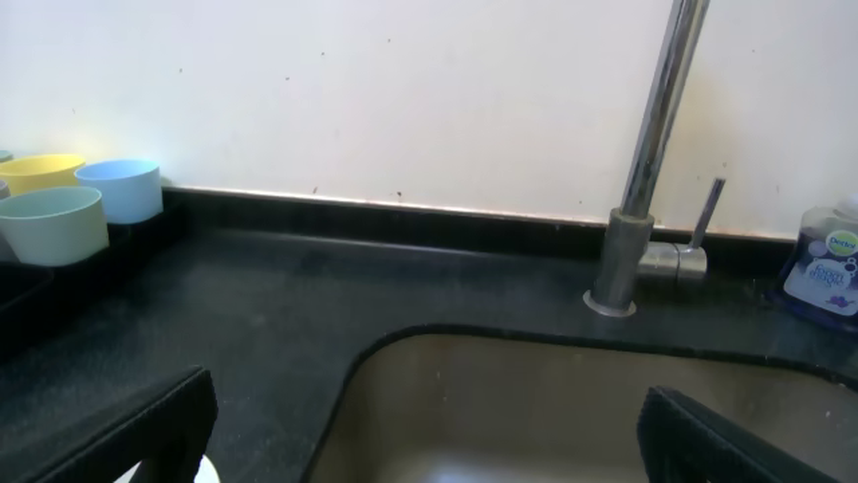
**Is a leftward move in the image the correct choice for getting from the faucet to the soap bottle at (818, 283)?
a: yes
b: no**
b

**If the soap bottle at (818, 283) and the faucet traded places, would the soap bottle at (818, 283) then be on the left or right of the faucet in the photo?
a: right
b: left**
b

